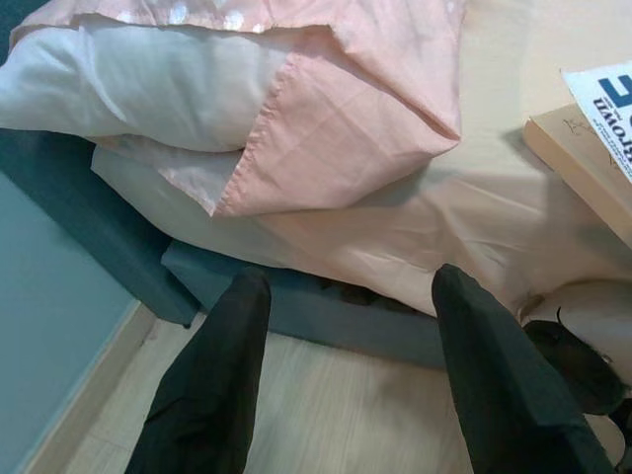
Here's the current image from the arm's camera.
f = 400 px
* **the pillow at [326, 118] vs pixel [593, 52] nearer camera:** The pillow at [326, 118]
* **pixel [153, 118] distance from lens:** 31.8 centimetres
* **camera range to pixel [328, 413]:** 64.5 centimetres
